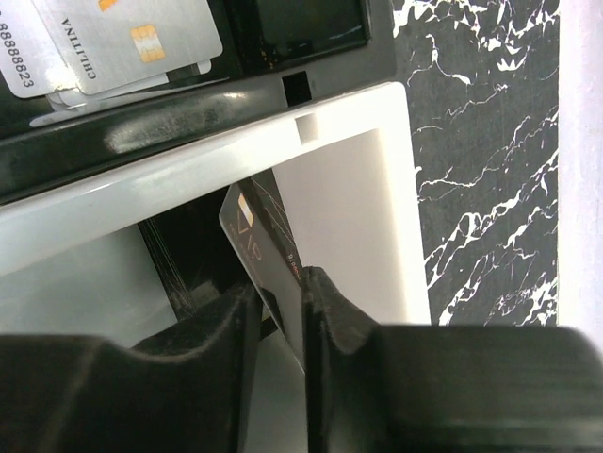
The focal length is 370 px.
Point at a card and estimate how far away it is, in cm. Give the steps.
Location: (116, 42)
Edge pixels: (57, 47), (221, 47)
Size in the image = 221 − 57 = 164 px
True size ≈ 5.4 cm
Distance from the camera = focal length × true size / size in the image = 370 × 5.4 / 164 = 12.2 cm
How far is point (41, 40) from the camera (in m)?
0.112
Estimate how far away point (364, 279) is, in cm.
14.3
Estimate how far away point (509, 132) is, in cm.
27.7
